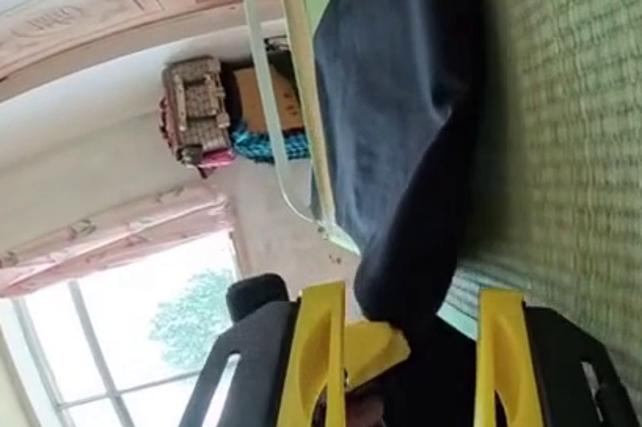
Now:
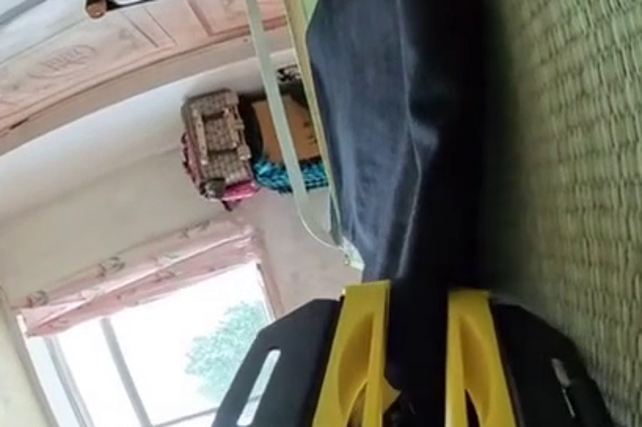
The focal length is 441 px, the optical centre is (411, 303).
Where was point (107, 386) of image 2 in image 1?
[74, 351]
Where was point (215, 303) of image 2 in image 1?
[183, 270]
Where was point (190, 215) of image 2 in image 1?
[164, 181]
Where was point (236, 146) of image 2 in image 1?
[215, 114]
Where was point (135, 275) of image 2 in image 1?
[106, 239]
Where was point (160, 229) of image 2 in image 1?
[134, 194]
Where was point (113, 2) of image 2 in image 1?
out of view
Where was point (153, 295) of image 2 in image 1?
[122, 260]
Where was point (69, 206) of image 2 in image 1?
[43, 166]
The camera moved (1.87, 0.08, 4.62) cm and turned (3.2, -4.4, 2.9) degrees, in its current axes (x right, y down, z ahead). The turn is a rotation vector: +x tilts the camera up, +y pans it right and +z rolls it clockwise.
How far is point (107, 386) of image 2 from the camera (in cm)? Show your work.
Same point in image 1: (74, 351)
Lens distortion: too large to triangulate
Depth: about 314.4 cm
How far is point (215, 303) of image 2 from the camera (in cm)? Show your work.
Same point in image 1: (183, 270)
Lens distortion: too large to triangulate
Depth: about 315.9 cm
